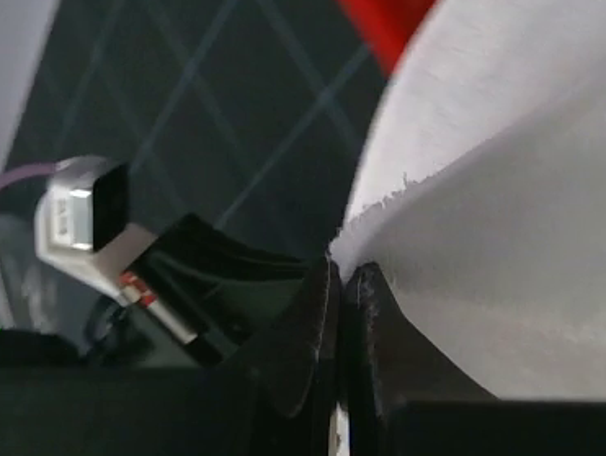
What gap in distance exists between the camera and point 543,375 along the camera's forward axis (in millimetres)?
166

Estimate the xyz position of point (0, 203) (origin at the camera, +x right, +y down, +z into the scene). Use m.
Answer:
(-0.382, -0.032, 0.842)

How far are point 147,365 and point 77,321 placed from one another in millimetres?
460

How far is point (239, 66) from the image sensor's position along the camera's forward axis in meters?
0.445

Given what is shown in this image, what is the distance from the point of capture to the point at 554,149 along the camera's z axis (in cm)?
17.0

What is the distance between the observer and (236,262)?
345 millimetres

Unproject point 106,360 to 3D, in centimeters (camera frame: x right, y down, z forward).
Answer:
(-10.5, 7.1, 35.9)

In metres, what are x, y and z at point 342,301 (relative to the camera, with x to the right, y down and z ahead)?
(0.007, 0.013, 0.112)

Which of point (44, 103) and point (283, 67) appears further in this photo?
point (44, 103)

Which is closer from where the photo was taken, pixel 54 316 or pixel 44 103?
pixel 44 103

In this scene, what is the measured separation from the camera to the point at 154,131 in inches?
21.43

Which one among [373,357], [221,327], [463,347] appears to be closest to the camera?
[373,357]

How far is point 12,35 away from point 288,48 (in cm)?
41.9

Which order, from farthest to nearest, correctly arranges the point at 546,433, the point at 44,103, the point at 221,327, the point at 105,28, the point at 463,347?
the point at 44,103
the point at 105,28
the point at 221,327
the point at 463,347
the point at 546,433

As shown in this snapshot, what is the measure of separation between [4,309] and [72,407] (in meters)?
0.996

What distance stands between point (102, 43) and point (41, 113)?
0.537ft

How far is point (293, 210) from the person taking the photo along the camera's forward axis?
448 millimetres

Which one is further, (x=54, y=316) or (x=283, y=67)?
(x=54, y=316)

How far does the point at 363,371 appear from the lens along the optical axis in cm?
8.2

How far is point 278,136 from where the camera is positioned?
43.7cm

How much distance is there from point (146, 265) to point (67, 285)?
1.529ft

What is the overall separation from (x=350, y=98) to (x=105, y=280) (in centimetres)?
17.2

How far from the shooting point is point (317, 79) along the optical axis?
15.58 inches
